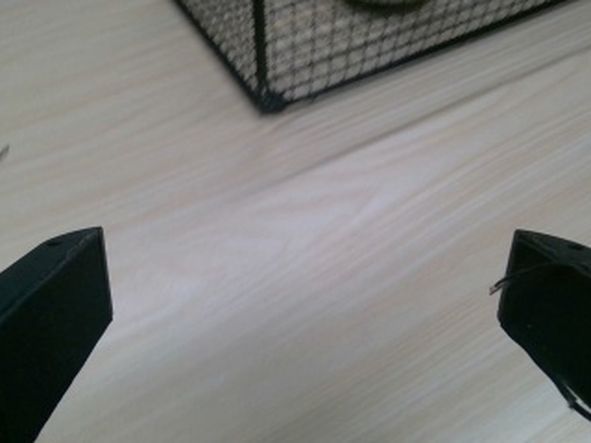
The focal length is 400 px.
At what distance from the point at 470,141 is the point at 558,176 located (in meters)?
0.051

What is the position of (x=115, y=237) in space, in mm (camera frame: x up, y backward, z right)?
(-9, -210, -98)

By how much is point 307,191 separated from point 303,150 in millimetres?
32

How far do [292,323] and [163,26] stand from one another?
280 millimetres

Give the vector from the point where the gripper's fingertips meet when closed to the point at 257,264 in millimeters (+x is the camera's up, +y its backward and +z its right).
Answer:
(-15, -89, -22)

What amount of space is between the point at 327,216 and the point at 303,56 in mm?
147

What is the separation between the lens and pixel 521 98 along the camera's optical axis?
10.94 inches

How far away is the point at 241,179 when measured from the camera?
23.4cm

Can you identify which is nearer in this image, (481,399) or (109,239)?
(481,399)

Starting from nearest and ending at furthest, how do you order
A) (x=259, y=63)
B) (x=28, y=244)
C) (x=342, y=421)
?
(x=342, y=421), (x=28, y=244), (x=259, y=63)

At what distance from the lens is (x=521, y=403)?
169 millimetres

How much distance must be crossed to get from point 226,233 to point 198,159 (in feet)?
0.192

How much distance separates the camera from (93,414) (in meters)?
0.160

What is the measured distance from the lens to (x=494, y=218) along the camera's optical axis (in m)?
0.221

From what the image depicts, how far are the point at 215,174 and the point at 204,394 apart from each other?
0.123 metres

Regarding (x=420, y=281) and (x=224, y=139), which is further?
(x=224, y=139)

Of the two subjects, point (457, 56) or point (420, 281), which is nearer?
point (420, 281)

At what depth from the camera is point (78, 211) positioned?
219mm

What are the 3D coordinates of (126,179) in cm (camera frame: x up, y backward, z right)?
(2.5, -23.3, -10.2)

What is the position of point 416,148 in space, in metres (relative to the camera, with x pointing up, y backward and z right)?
(0.045, -0.250, 0.073)

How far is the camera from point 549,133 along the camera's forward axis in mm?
259

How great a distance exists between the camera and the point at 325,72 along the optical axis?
0.290 metres

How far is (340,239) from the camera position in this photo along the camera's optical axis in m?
0.212

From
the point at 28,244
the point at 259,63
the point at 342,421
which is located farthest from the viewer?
the point at 259,63

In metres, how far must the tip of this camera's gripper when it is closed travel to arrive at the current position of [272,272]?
0.090

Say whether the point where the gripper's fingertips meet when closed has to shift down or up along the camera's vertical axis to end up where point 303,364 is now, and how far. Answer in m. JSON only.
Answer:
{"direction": "down", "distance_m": 0.056}

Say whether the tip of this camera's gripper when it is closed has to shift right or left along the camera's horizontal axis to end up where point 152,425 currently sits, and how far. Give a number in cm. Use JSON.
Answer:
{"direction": "left", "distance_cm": 6.1}
